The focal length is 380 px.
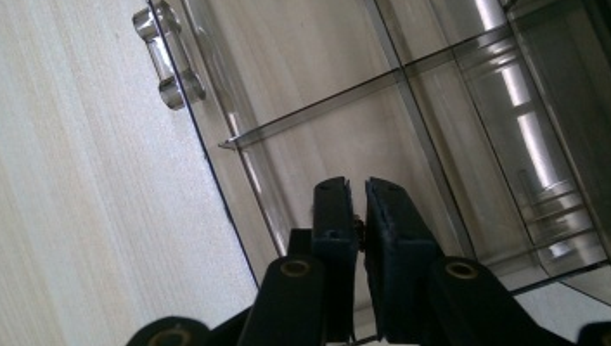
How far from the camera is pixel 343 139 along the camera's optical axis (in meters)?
0.139

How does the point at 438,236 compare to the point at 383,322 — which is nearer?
the point at 383,322

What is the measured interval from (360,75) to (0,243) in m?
0.160

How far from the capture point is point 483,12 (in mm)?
132

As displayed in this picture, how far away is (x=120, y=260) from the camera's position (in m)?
0.151

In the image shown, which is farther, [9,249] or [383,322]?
[9,249]

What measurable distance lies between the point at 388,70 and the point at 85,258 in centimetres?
13.9

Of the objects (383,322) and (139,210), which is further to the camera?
(139,210)

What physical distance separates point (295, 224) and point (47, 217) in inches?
3.99

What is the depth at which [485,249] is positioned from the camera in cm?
13.2

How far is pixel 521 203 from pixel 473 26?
6.5 cm

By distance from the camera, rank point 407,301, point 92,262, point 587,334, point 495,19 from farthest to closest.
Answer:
point 92,262 > point 495,19 > point 407,301 > point 587,334

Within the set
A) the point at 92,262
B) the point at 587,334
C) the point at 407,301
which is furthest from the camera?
the point at 92,262

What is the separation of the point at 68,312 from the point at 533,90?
0.197 m

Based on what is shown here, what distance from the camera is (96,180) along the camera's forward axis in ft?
0.498

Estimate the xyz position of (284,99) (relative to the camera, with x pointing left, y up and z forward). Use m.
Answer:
(0.008, 0.027, 0.142)

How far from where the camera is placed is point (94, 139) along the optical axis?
0.152m

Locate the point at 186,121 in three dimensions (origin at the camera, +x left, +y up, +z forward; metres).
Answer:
(0.046, 0.020, 0.147)

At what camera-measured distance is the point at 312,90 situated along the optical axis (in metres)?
0.140

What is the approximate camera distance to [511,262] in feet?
0.430

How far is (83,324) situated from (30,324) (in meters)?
0.023

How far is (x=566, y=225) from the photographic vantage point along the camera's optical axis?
0.421 feet

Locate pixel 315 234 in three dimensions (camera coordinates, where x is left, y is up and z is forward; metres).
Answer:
(-0.002, -0.012, 0.076)
